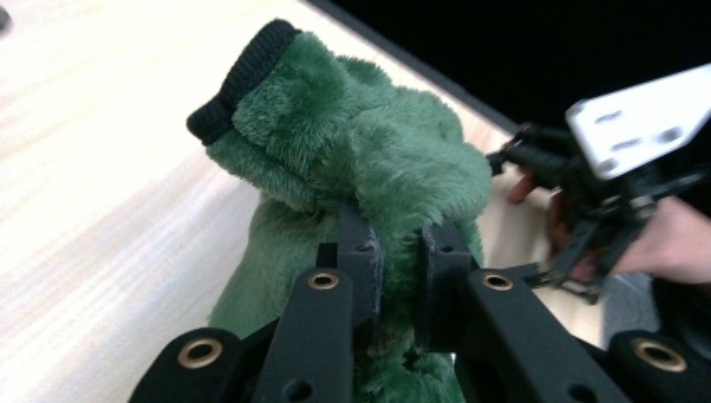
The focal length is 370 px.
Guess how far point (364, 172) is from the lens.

3.8 in

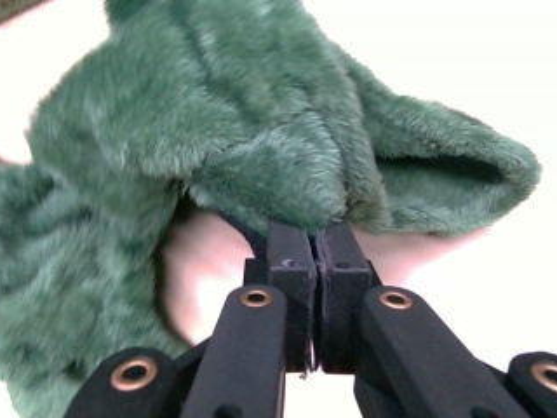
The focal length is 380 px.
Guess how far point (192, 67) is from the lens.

4.4 in

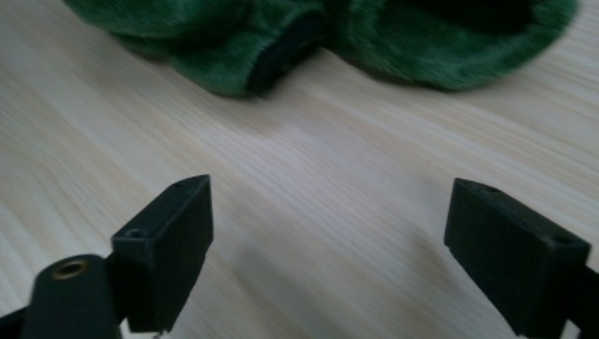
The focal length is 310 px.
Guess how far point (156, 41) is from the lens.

5.8 in

